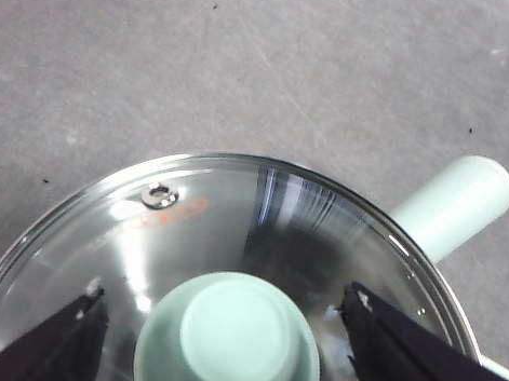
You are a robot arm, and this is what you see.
Prompt: In the OpenGL convention, where the camera looks down the negative z axis, which object has a z value nearer to zero, the lid or the mint knob?
1) the mint knob 2) the lid
Response: 1) the mint knob

Prompt: If the photo is trimmed a little at a time from the bottom, which of the mint knob or the lid gets cut off first?
1) the mint knob 2) the lid
Response: 1) the mint knob

